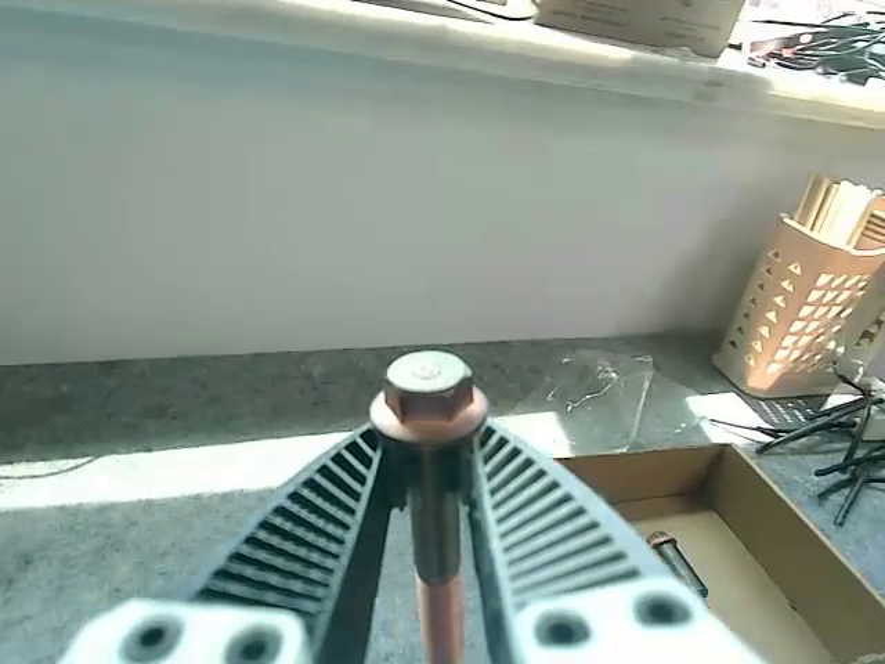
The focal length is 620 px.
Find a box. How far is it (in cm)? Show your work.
Position in the image: (696, 24)
Endpoints: (560, 28), (732, 28)
Apparent size = 732 - 560 = 172 px
True size ≈ 13.9 cm
Distance from the camera = focal length * true size / apparent size = 620 * 13.9 / 172 = 50.1 cm
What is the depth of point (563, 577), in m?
0.084
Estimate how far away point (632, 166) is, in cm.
53.5
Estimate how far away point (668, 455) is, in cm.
41.9
